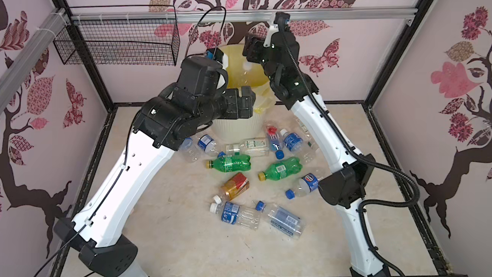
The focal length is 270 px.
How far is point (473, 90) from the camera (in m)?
0.755
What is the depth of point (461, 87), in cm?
79.4
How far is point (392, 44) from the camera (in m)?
1.072
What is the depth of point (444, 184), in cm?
87.2
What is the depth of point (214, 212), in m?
0.878
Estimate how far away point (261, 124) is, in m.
1.109
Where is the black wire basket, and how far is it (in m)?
(119, 36), 0.962 m
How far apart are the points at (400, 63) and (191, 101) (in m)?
0.987
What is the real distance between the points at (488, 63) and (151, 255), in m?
1.078
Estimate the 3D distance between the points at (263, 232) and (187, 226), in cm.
24.5
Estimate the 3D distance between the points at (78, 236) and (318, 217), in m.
0.736
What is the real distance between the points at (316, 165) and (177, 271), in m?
0.603
